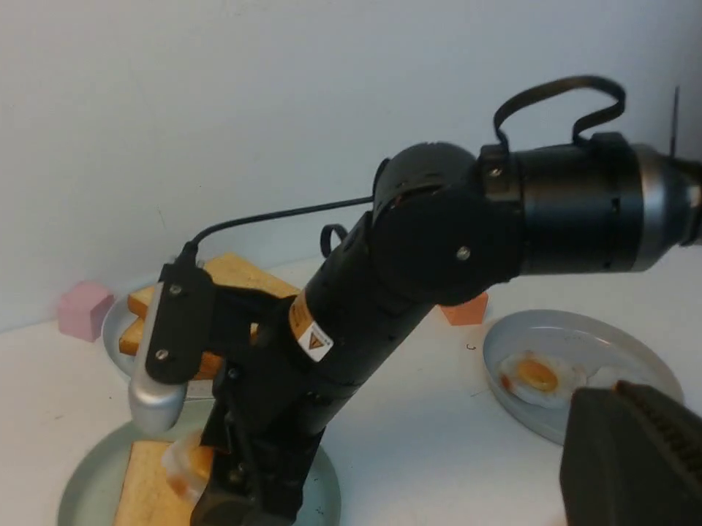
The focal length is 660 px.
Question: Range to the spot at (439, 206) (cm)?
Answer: 26.5 centimetres

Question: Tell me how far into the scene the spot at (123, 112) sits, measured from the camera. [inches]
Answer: 22.0 inches

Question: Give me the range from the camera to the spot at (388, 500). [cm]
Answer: 49.0 centimetres

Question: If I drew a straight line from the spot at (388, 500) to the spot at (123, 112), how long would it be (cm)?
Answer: 38.1 centimetres

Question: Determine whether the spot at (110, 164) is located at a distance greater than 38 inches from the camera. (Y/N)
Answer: N

